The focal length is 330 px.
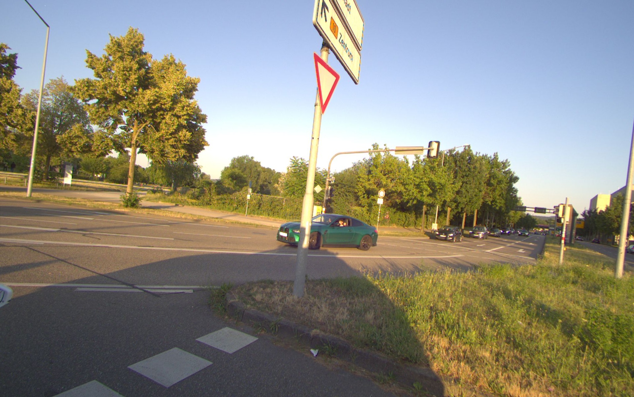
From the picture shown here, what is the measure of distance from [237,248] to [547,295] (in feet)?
27.1

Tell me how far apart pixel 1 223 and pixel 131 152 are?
11818 mm

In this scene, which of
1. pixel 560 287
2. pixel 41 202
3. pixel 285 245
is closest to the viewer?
pixel 560 287

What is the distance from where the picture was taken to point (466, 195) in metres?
40.2

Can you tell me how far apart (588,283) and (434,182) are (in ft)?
77.6

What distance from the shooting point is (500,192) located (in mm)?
54297

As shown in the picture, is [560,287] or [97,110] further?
[97,110]

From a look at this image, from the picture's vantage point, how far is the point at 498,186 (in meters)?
52.9

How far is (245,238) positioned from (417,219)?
38.2 m

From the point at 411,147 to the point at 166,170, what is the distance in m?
38.9

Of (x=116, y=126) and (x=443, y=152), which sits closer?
(x=116, y=126)

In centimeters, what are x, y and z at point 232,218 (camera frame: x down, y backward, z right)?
(75, -2328, -612)

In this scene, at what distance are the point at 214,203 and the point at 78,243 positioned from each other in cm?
2549

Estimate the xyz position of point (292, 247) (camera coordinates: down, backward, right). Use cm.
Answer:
(147, -1242, -98)

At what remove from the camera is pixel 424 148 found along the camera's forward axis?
747 inches

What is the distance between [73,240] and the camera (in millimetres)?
8147

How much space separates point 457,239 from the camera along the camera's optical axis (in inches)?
1172

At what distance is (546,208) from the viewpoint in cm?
7354

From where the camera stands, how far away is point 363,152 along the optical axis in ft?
69.1

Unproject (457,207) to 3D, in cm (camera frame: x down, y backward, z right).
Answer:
(-3, -4899, 2095)

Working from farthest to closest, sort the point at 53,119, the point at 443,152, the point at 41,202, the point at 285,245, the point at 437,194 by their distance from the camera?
the point at 443,152
the point at 437,194
the point at 53,119
the point at 41,202
the point at 285,245

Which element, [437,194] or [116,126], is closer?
[116,126]

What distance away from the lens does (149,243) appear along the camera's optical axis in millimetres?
9172
